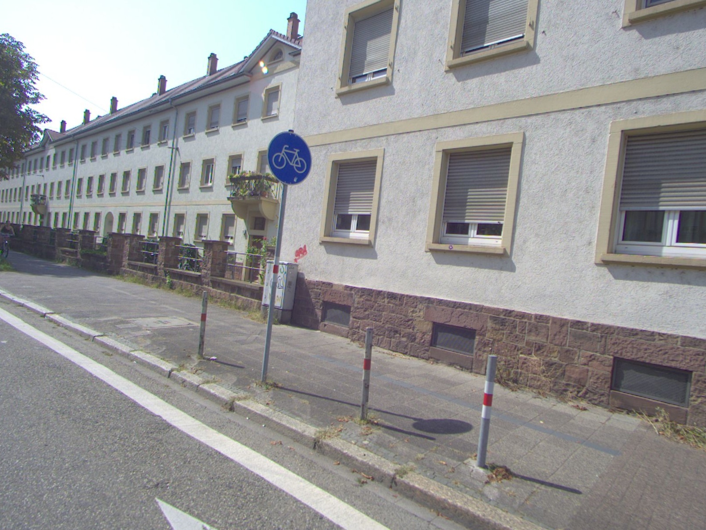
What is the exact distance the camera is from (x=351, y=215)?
9323 mm

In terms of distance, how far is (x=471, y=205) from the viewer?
711 centimetres

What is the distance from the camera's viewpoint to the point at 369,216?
8975mm

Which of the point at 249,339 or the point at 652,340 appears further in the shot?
the point at 249,339

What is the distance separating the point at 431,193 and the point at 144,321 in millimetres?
5753

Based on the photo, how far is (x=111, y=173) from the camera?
115 feet

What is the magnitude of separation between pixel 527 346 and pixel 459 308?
4.00ft

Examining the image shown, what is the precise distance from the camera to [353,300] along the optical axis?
27.6 ft

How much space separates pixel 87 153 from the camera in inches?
1559

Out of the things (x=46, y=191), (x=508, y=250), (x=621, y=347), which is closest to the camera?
(x=621, y=347)

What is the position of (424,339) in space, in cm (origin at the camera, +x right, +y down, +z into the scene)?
(120, 121, 726)

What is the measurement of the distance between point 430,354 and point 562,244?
8.60 feet

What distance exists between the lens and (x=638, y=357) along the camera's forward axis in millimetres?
5193

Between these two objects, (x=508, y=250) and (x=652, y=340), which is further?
(x=508, y=250)

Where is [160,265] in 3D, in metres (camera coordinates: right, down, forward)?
(-6.22, 0.04, 14.31)

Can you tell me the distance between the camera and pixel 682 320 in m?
4.99

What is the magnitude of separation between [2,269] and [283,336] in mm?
12456

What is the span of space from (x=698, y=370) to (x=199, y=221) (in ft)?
80.1

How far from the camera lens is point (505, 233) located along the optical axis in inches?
257

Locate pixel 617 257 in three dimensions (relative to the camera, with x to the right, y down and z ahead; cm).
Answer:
(336, -9, 541)

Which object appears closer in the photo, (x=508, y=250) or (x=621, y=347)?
(x=621, y=347)

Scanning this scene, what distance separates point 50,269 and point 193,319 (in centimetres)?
1224

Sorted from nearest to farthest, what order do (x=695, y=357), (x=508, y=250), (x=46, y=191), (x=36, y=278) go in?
(x=695, y=357)
(x=508, y=250)
(x=36, y=278)
(x=46, y=191)
